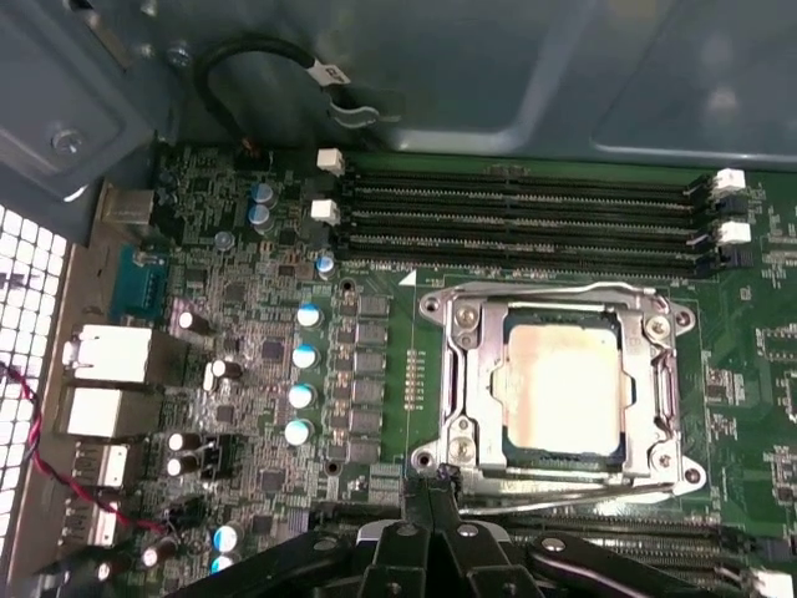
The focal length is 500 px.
The cpu should sit in the middle of the final image. Adding canvas is not allowed, only trimming: which side, left or right? Answer: left
Which way should I slide the picture under the crop box to centre the cpu, right or left? Answer: left
